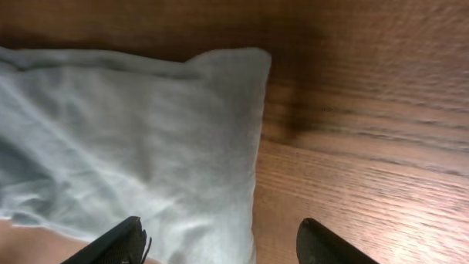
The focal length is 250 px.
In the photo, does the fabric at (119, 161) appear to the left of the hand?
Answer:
yes
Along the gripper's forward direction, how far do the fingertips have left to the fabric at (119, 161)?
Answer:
5.6 cm
